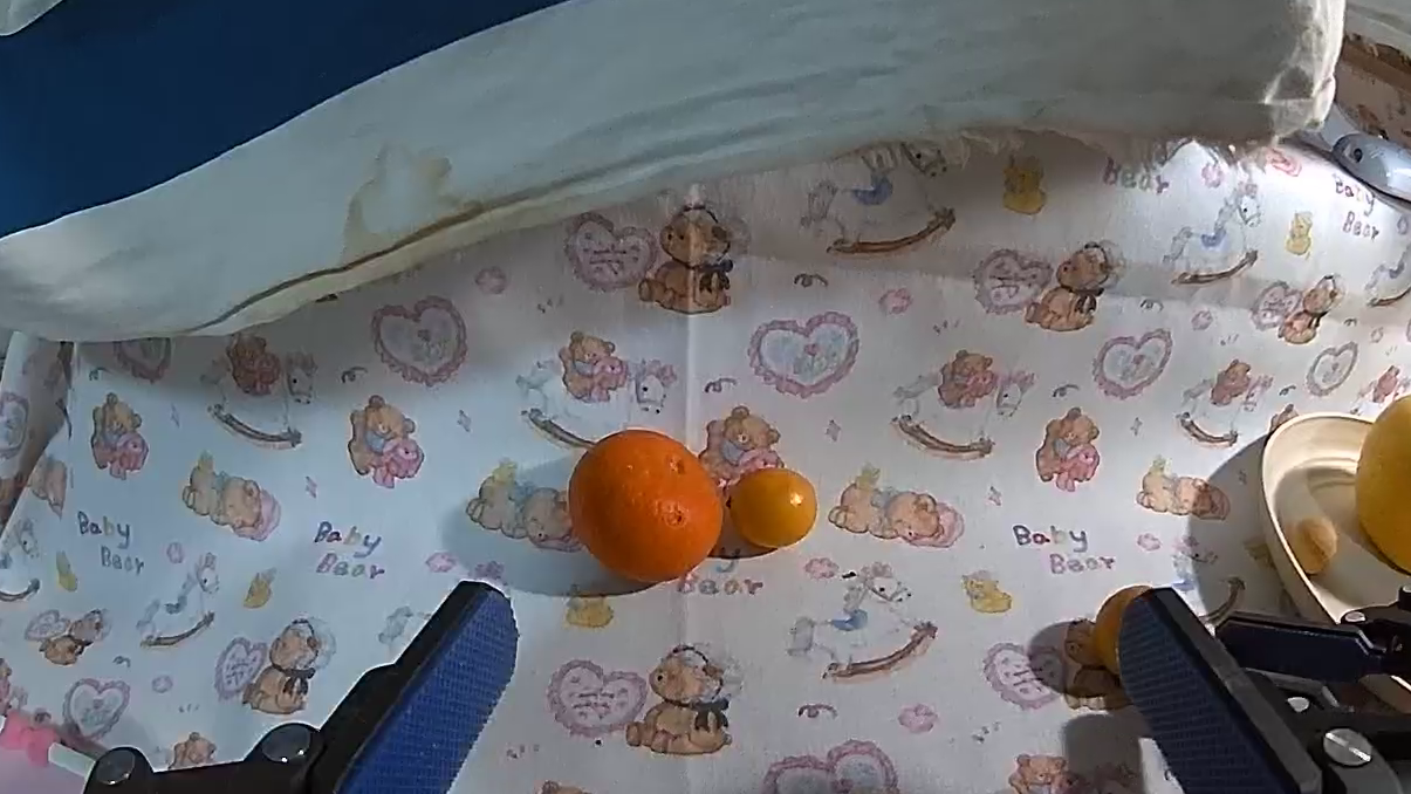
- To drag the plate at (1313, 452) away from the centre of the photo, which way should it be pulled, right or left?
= right
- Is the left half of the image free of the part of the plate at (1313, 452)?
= yes
